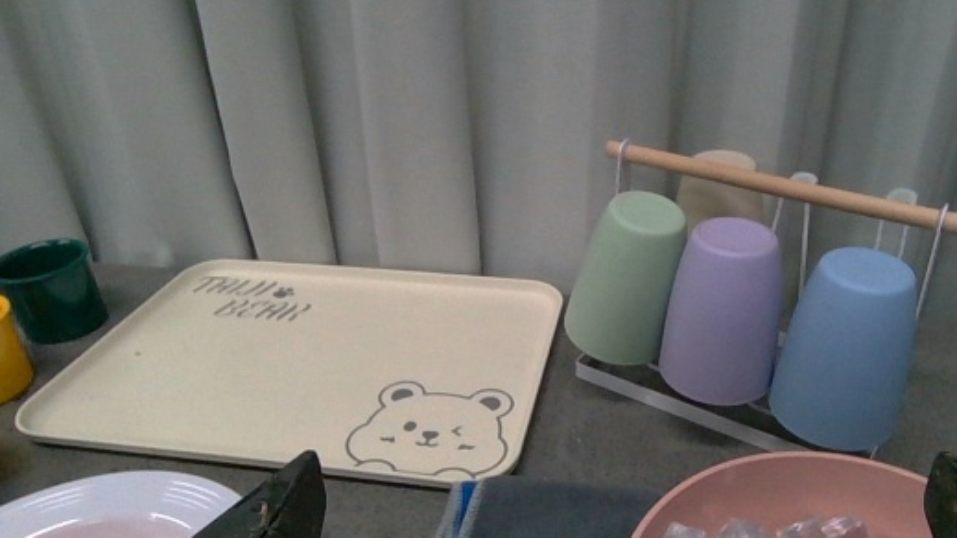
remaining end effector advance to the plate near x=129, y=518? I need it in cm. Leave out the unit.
24.1

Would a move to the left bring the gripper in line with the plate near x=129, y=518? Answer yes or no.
yes

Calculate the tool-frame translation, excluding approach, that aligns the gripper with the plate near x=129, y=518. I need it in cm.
left: 26.4 and down: 26.2

